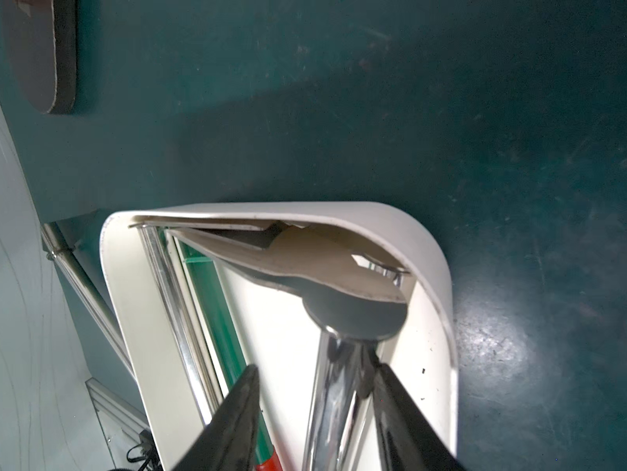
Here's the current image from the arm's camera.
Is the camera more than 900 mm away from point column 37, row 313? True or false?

False.

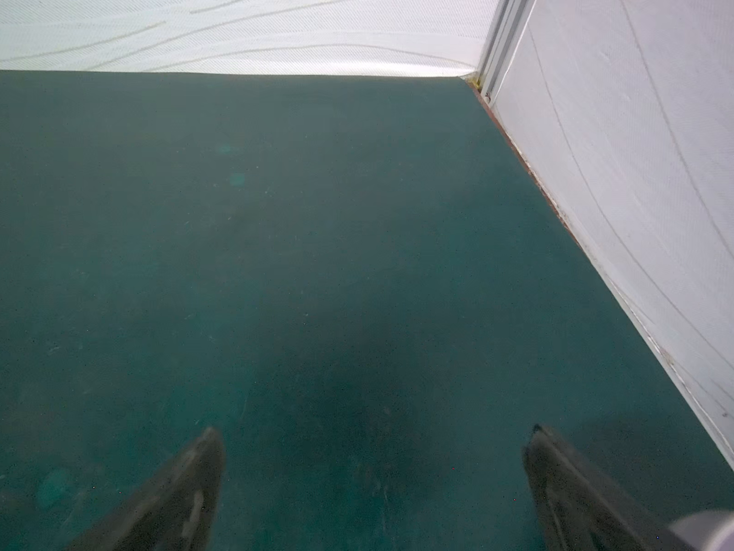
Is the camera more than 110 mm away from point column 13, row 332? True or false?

True.

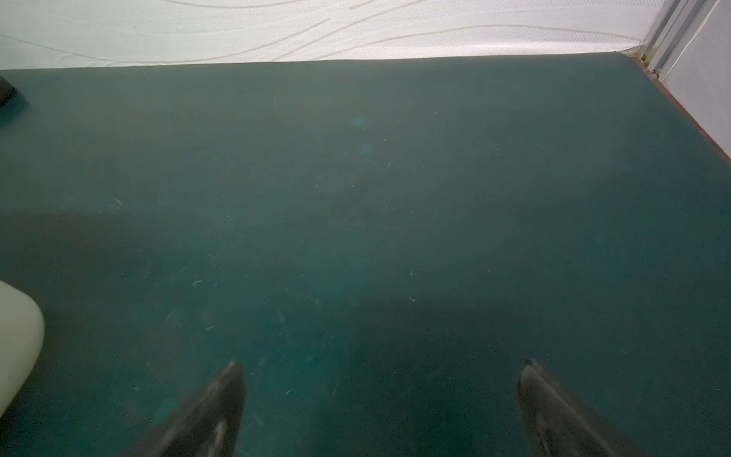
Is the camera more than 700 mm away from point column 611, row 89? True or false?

False.

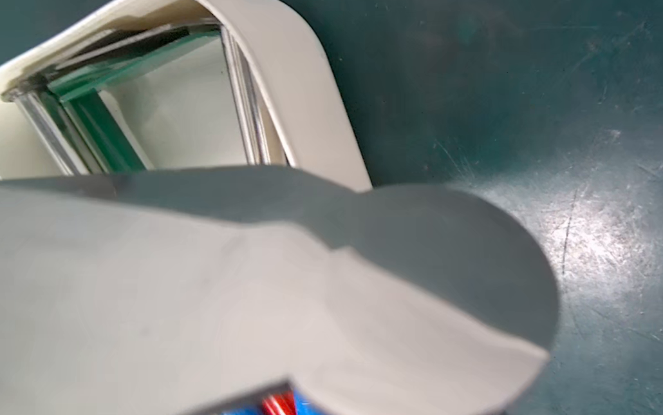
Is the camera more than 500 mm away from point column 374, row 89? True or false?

False.

